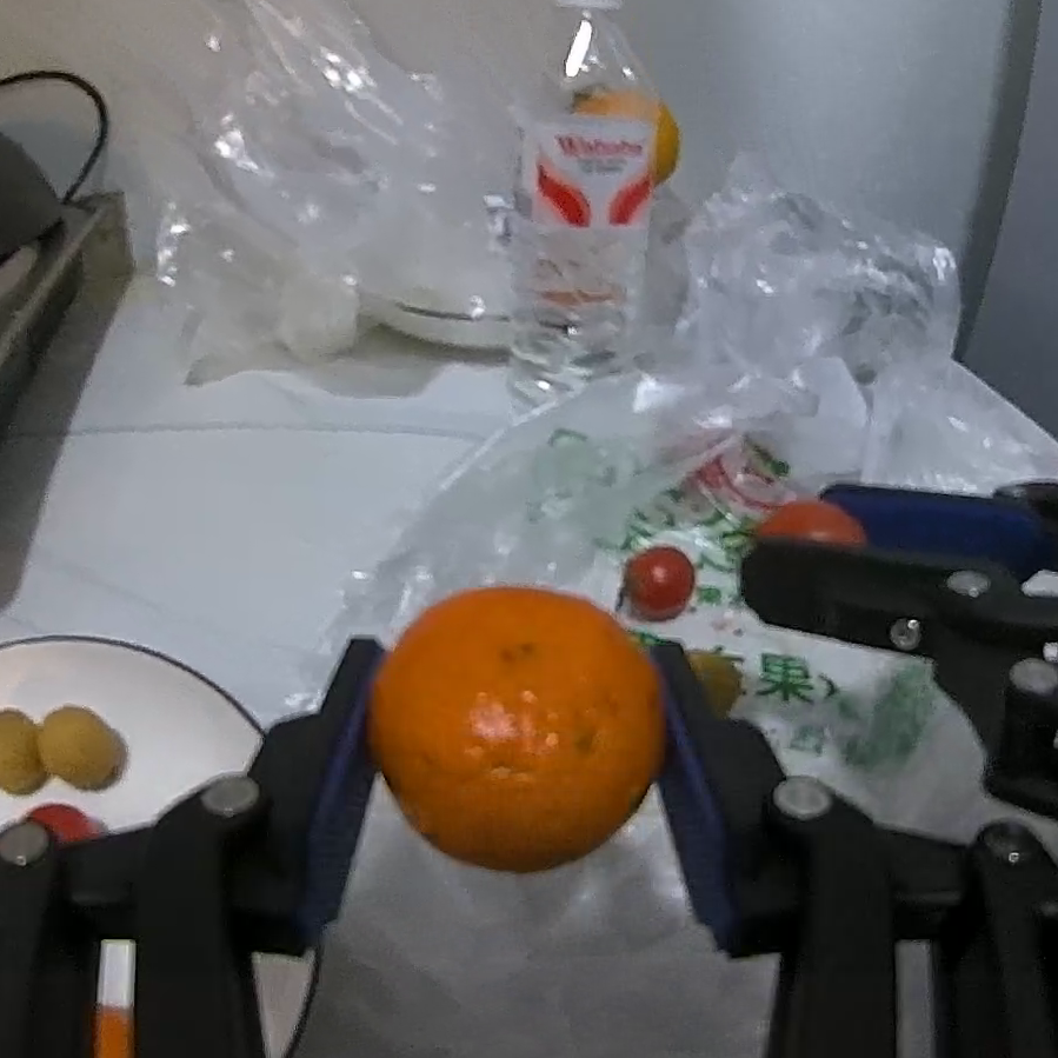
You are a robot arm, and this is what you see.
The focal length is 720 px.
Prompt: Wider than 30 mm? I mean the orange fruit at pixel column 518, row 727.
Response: yep

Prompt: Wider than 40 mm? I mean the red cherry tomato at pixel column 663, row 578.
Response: nope

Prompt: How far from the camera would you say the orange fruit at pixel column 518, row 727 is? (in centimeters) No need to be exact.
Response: about 9 cm

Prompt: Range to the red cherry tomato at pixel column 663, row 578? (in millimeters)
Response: about 257 mm

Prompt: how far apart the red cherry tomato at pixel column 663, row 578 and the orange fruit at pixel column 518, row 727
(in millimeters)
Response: about 178 mm

